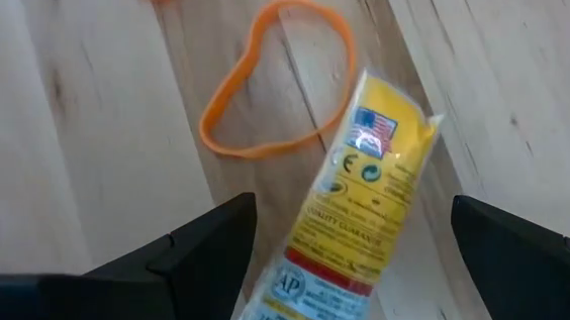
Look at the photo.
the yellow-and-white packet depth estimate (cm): 10
